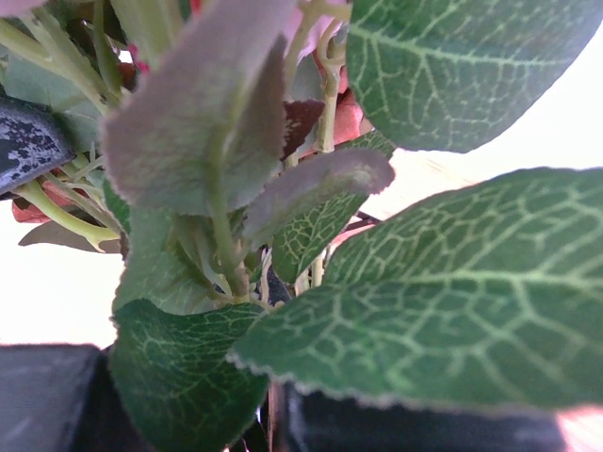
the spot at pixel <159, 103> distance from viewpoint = 60 millimetres
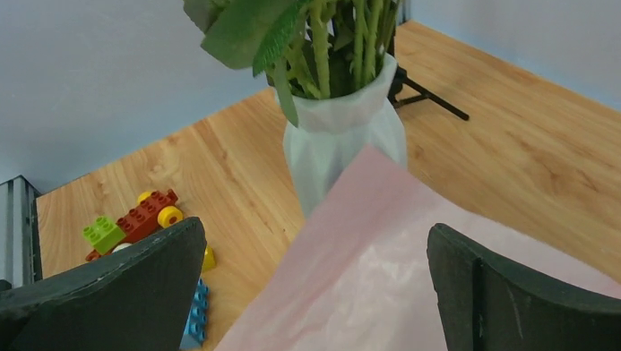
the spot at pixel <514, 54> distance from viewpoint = 585 millimetres
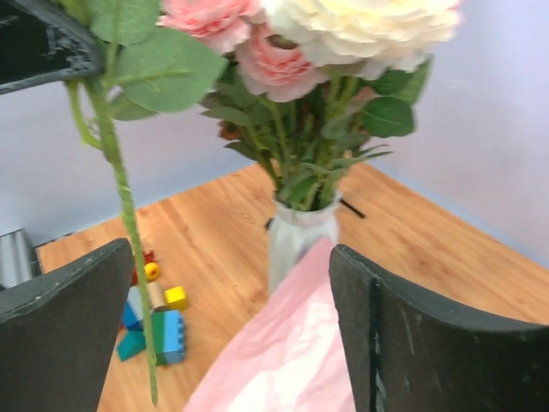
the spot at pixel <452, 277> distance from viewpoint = 617 millimetres
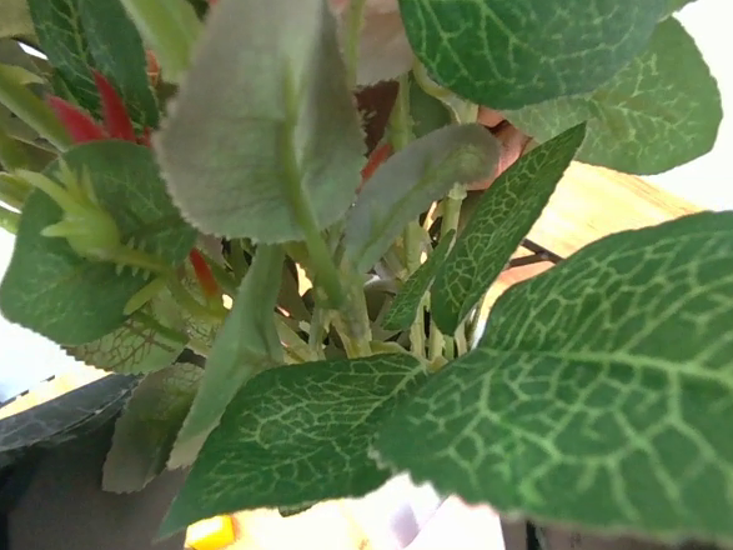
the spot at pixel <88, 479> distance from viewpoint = 79 millimetres
